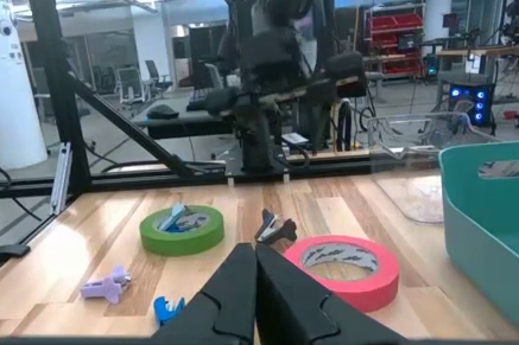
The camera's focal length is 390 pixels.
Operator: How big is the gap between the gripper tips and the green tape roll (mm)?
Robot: 401 mm
